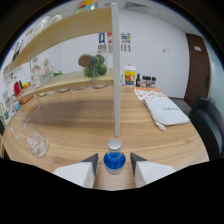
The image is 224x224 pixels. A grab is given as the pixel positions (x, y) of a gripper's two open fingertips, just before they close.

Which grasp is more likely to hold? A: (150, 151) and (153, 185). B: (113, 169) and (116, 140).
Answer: B

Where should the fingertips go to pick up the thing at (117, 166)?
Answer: [[95, 155], [133, 154]]

